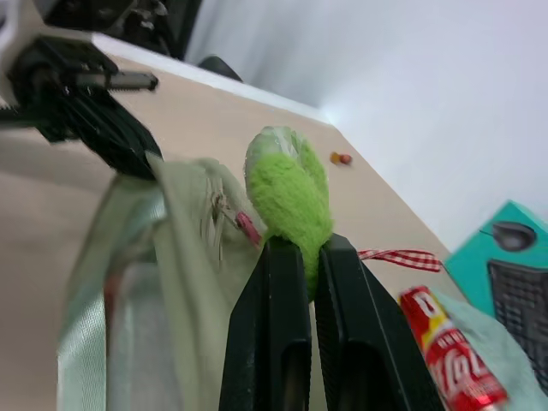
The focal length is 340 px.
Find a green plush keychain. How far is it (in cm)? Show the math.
Pixel: (286, 180)
Edge pixels: (265, 222), (328, 199)
Size in pixels = √((328 - 265)² + (222 - 199)²) = 67 px
True size ≈ 1.8 cm
Depth = focal length · true size / size in pixels = 340 · 1.8 / 67 = 9.1 cm
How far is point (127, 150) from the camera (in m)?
0.186
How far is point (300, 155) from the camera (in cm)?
9.3
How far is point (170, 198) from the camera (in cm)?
16.1
